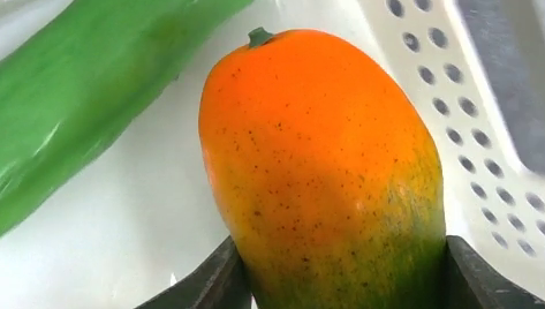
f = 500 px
Taking depth into account, what's the distance between the surface at (x=133, y=140) and the surface at (x=373, y=23)? A rough figure will do.
=> Going straight from the surface at (x=133, y=140) to the surface at (x=373, y=23) covers 10 centimeters.
Estimate the distance from the camera to the surface at (x=133, y=140). A rough figure will do.
=> The depth of the surface at (x=133, y=140) is 18 centimeters.
From where the camera is, is the surface at (x=440, y=22) the more distant one compared to the surface at (x=379, y=127)?
=> yes
